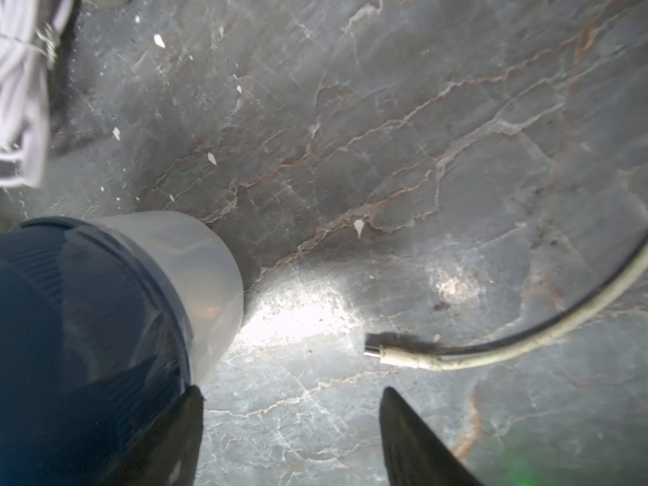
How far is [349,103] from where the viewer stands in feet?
0.387

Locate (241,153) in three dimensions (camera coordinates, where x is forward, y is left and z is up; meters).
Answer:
(0.130, 0.041, 0.041)

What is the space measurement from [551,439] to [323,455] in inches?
4.47

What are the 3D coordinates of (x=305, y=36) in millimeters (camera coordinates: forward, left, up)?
(114, 9, 81)

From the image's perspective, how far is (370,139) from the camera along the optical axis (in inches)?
4.74

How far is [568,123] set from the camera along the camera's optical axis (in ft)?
0.360

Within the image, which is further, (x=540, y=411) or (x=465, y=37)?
(x=540, y=411)

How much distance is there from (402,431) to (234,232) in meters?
0.108

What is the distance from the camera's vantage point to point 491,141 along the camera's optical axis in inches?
4.50

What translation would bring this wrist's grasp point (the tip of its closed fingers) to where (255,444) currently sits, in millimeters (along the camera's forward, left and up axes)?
(77, 35, -71)

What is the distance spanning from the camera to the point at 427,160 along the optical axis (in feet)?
0.390

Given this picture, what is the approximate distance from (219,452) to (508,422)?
172mm

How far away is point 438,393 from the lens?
143 mm

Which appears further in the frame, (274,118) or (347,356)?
(347,356)

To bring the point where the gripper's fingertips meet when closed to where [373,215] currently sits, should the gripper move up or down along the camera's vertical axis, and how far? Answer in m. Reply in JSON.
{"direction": "up", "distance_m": 0.063}

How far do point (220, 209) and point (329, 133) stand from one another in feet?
0.215

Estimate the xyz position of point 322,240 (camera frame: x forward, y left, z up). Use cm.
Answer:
(13.3, 0.2, 0.1)

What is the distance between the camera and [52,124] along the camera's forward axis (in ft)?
0.466

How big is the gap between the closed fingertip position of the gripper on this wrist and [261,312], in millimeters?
61

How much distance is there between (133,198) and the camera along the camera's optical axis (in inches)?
5.70

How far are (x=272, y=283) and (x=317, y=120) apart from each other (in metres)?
0.078

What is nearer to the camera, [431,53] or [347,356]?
[431,53]

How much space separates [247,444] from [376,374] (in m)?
0.100

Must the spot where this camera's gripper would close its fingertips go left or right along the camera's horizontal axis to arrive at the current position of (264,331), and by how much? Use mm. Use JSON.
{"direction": "left", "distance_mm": 24}

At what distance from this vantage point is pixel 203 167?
0.441ft
